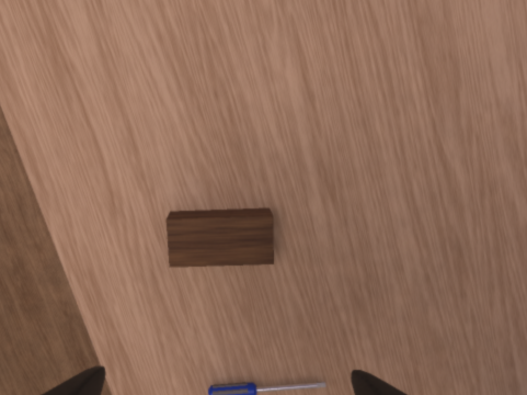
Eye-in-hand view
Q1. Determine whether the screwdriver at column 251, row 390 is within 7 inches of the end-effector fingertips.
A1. No

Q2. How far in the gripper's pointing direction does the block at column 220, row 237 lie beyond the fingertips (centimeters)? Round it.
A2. Approximately 23 centimeters.

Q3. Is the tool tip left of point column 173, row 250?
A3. No

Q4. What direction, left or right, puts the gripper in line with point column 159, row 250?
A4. Left, judging by the image.

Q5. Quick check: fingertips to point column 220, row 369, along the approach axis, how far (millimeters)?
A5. Close to 268 millimeters.

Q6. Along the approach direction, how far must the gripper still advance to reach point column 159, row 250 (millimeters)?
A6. About 262 millimeters.

